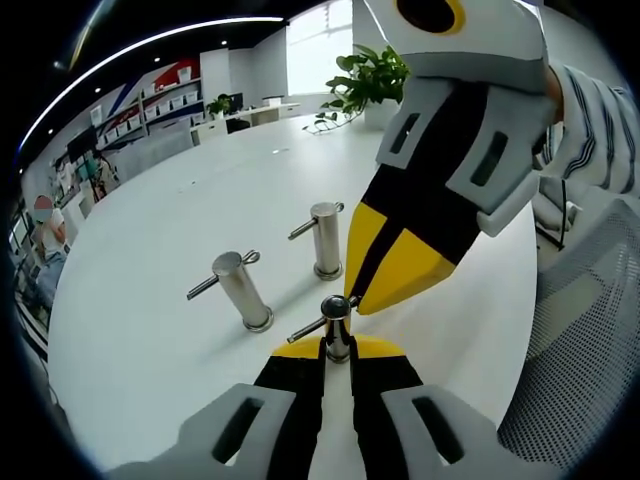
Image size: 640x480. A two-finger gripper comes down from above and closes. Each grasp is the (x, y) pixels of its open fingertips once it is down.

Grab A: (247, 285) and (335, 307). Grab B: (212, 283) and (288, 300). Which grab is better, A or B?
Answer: B

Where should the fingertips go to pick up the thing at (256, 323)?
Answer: [[184, 317], [295, 282]]

